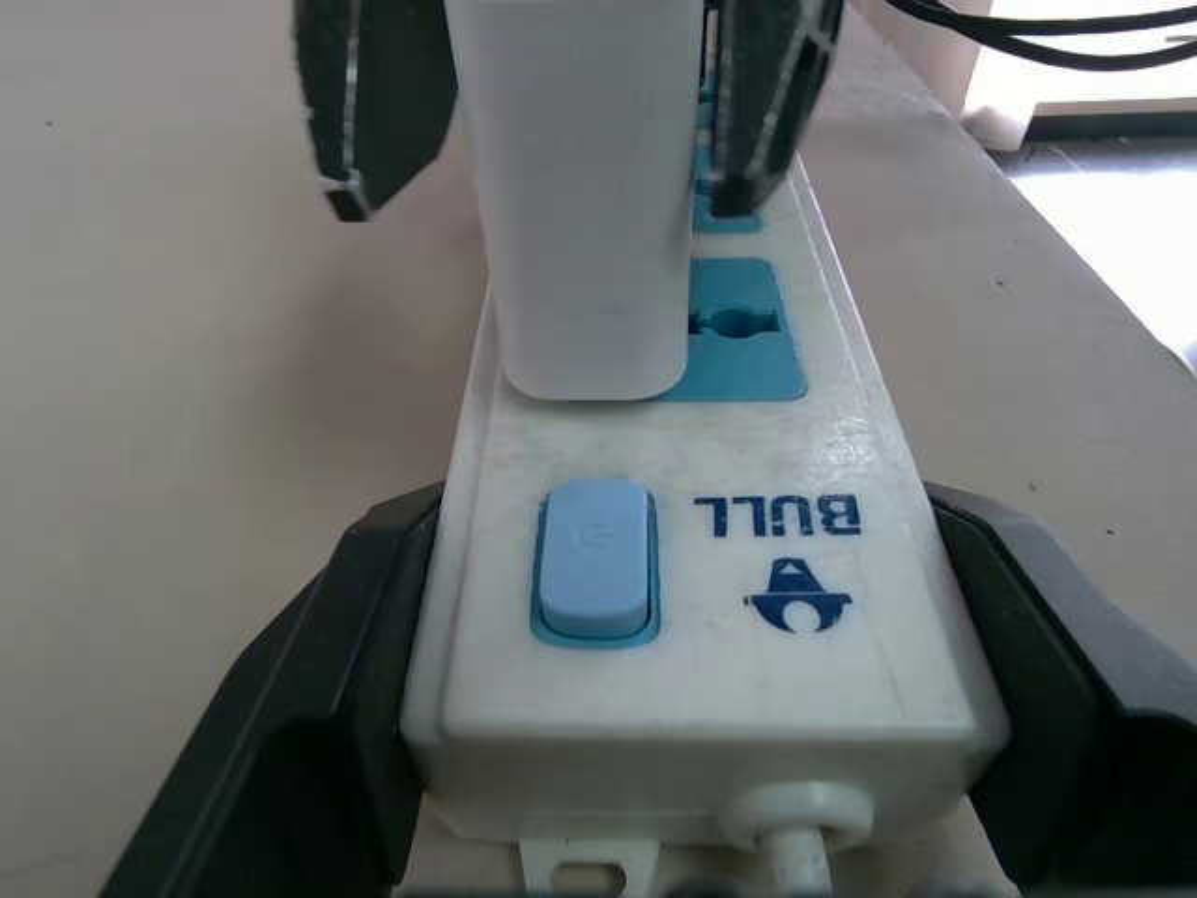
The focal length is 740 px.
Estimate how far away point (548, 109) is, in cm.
6.9
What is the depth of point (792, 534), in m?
0.082
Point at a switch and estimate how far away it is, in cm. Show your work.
Pixel: (595, 522)
Opposite edges: (539, 559), (651, 559)
Span in pixels = 651 - 539 = 112 px
Physical span ≈ 1.1 cm
Depth = focal length × physical span / span in pixels = 740 × 1.1 / 112 = 7.3 cm
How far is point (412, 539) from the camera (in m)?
0.080
